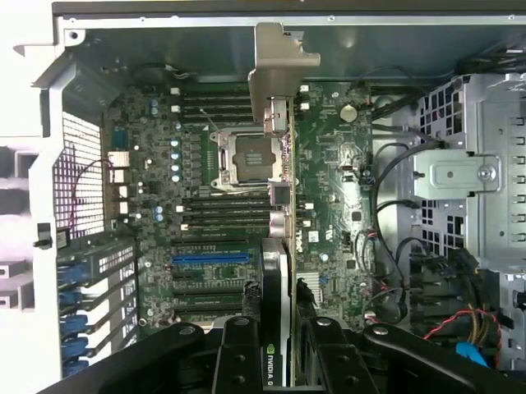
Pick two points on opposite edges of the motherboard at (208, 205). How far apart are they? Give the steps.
Real size ≈ 29.0 cm
Endpoints: (120, 209), (368, 198)
Apparent size = √((368 - 120)² + (209 - 198)²) = 248 px
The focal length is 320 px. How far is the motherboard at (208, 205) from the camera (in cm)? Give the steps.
Depth = focal length · real size / apparent size = 320 · 29.0 / 248 = 37.4 cm
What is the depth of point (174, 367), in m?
0.091
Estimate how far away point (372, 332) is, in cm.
10.0
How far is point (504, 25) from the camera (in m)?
0.248
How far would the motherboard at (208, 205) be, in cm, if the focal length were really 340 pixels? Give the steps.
Depth = focal length · real size / apparent size = 340 · 29.0 / 248 = 39.8 cm
